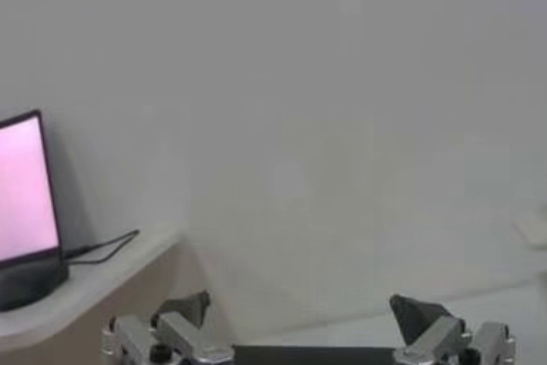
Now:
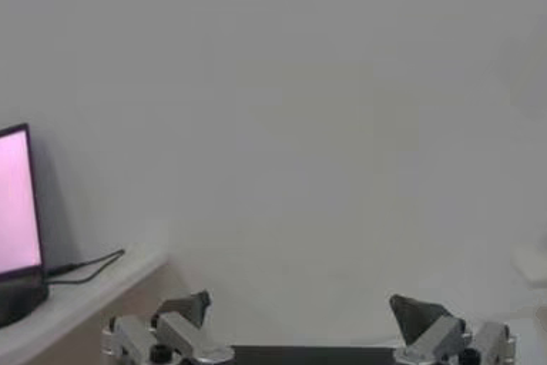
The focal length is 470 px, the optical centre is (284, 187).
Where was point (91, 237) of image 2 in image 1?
[106, 219]
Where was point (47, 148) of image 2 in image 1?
[60, 134]
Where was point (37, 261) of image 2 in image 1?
[55, 243]
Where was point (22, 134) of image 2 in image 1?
[34, 121]
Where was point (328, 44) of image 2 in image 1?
[333, 23]
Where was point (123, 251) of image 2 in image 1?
[137, 231]
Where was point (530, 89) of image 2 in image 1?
[534, 61]
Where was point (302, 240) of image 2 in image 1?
[312, 216]
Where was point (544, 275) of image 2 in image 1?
[546, 239]
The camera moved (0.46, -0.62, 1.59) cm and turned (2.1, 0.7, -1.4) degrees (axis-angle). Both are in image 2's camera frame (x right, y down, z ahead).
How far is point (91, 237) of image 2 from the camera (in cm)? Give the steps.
Same point in image 1: (106, 219)
Lens distortion: small
With the camera's turn undone = (106, 219) rotated by (-2.1, -0.7, 1.4) degrees = (98, 232)
Parallax in x = 98 - 91 = 7 px, too small to triangulate
Depth ~ 76.9 cm
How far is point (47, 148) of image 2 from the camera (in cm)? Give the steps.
Same point in image 1: (60, 134)
Lens distortion: small
With the camera's turn undone = (60, 134) rotated by (-2.1, -0.7, 1.4) degrees = (55, 146)
Parallax in x = 55 - 47 = 8 px, too small to triangulate
Depth ~ 76.6 cm
